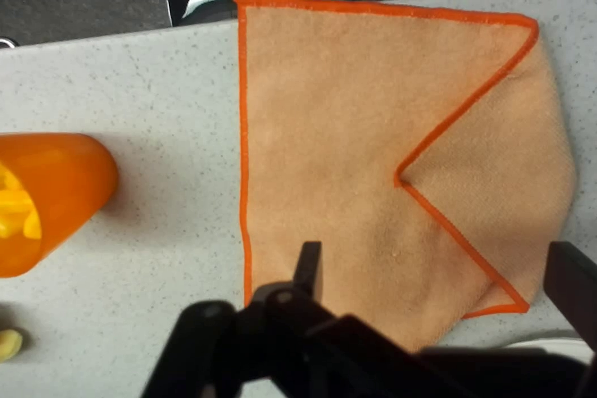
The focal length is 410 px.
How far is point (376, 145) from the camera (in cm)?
24.9
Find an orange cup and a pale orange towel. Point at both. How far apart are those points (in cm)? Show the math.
Orange cup: at (61, 164), depth: about 23.6 cm
Pale orange towel: at (407, 167), depth: about 24.9 cm
Offset in the image plane: about 19.9 cm
Depth offset = 24.9 - 23.6 = 1.3 cm
Straight-line distance = sqrt(offset in the image plane^2 + depth offset^2) = sqrt(19.9^2 + 1.3^2) = 19.9 cm
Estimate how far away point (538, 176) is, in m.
0.236
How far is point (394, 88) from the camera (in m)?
0.237
